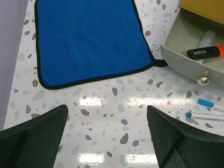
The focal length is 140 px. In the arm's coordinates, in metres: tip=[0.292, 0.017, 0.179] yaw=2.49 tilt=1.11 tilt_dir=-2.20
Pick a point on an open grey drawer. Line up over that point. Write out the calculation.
Open grey drawer: pixel (182, 67)
Where the gripper would land: (112, 115)
Error right in the image ~ 0.148 m
Error up in the image ~ 0.096 m
Image right, in the arm's axes = (cos(yaw), sin(yaw)) = (cos(2.49), sin(2.49)) = (-0.795, 0.606)
Image up, in the arm's axes = (-sin(yaw), cos(yaw)) = (-0.606, -0.795)
Move = error right * image right + error up * image up = 0.148 * (-0.795, 0.606) + 0.096 * (-0.606, -0.795) = (-0.176, 0.013) m
Target = tip + move = (0.292, 0.017) + (-0.176, 0.013) = (0.116, 0.030) m
Distance to move = sqrt((-0.176)**2 + 0.013**2) = 0.176 m
Lined up before the move (within 0.02 m)? 0.176 >= 0.02, so no
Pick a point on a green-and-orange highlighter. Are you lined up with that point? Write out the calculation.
Green-and-orange highlighter: pixel (205, 52)
Where the gripper would land: (112, 115)
Error right in the image ~ 0.203 m
Error up in the image ~ 0.131 m
Image right, in the arm's axes = (cos(yaw), sin(yaw)) = (cos(2.49), sin(2.49)) = (-0.795, 0.606)
Image up, in the arm's axes = (-sin(yaw), cos(yaw)) = (-0.606, -0.795)
Move = error right * image right + error up * image up = 0.203 * (-0.795, 0.606) + 0.131 * (-0.606, -0.795) = (-0.241, 0.019) m
Target = tip + move = (0.292, 0.017) + (-0.241, 0.019) = (0.051, 0.036) m
Distance to move = sqrt((-0.241)**2 + 0.019**2) = 0.242 m
Lined up (within 0.02 m)? 0.242 >= 0.02, so no
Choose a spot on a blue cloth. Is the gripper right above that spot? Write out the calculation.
Blue cloth: pixel (91, 38)
Where the gripper would land: (112, 115)
Error right in the image ~ -0.054 m
Error up in the image ~ 0.195 m
Image right, in the arm's axes = (cos(yaw), sin(yaw)) = (cos(2.49), sin(2.49)) = (-0.795, 0.606)
Image up, in the arm's axes = (-sin(yaw), cos(yaw)) = (-0.606, -0.795)
Move = error right * image right + error up * image up = -0.054 * (-0.795, 0.606) + 0.195 * (-0.606, -0.795) = (-0.075, -0.188) m
Target = tip + move = (0.292, 0.017) + (-0.075, -0.188) = (0.217, -0.171) m
Distance to move = sqrt((-0.075)**2 + (-0.188)**2) = 0.202 m
Lined up (within 0.02 m)? 0.202 >= 0.02, so no
